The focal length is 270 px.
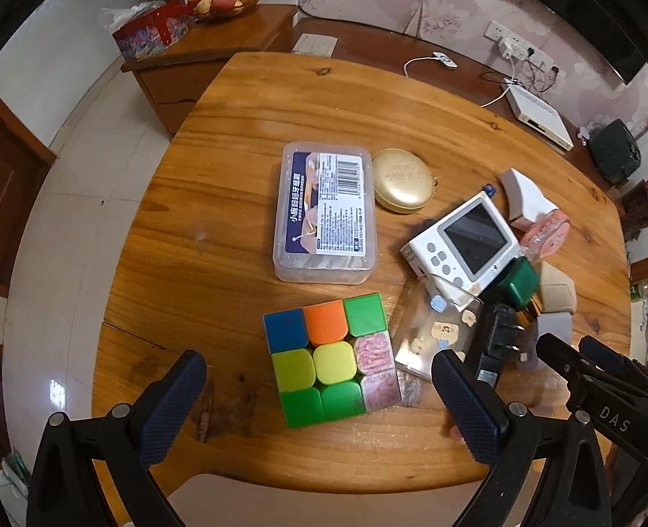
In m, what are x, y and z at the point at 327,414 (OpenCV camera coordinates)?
(0.002, 0.066, 0.105)

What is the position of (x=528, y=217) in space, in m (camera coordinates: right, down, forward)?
(0.175, -0.041, 0.181)

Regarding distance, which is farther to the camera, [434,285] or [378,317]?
[434,285]

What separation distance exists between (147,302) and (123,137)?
1.363 metres

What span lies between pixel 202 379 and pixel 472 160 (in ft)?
0.903

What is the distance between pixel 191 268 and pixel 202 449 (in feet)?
0.418

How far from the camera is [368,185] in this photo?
0.162 meters

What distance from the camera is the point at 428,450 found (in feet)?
0.489

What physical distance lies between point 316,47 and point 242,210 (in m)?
0.835

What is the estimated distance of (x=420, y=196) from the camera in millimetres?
184

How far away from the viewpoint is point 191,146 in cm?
19.8

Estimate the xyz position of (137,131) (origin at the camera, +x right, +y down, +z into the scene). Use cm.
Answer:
(-91.1, -66.5, 97.8)

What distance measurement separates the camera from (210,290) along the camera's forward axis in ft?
0.551

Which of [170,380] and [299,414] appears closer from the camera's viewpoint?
[170,380]

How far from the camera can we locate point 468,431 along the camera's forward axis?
69 mm

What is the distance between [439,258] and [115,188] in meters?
1.273

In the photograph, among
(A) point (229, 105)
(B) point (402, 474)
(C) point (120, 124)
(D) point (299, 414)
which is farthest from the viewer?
(C) point (120, 124)

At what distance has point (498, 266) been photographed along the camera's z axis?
6.43 inches

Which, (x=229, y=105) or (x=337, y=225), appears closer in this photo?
(x=337, y=225)

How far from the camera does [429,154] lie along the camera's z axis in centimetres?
21.5

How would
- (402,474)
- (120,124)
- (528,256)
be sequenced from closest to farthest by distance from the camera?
(402,474)
(528,256)
(120,124)

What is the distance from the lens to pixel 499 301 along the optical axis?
0.150 metres
